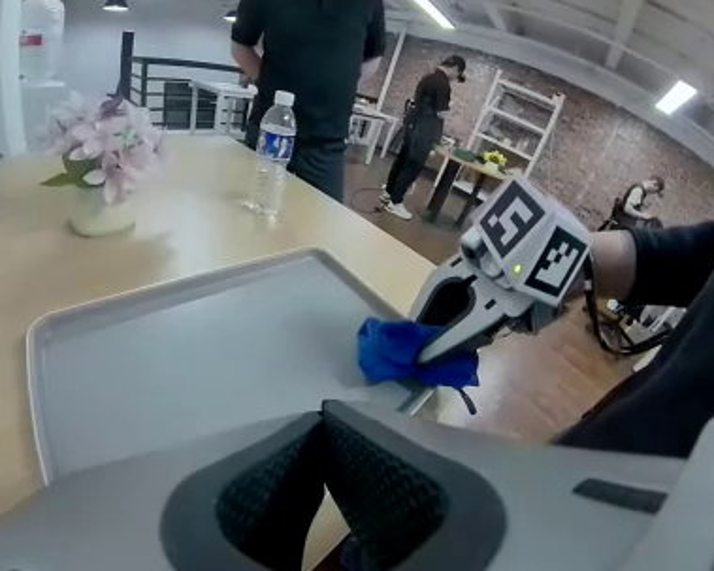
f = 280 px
Estimate depth: pixel x=390, y=55. Give it in mm. Roughly is fine. Tell me briefly. From where the picture was taken, pixel x=390, y=55 is about 4318mm away.
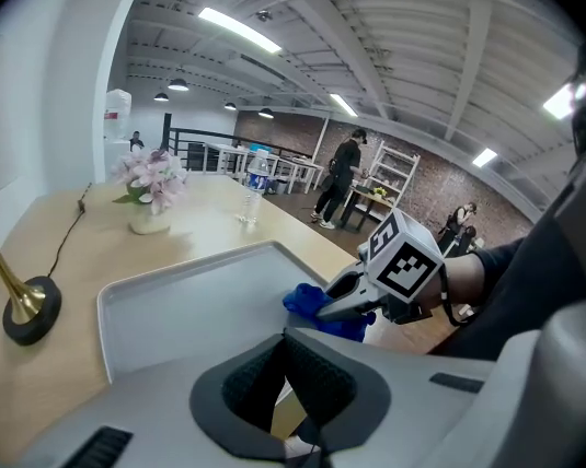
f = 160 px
Estimate depth: pixel x=380, y=270. Give it in mm. Roughly is fine. Tell me briefly. From where the picture was taken, pixel x=380, y=270 is about 166mm away.
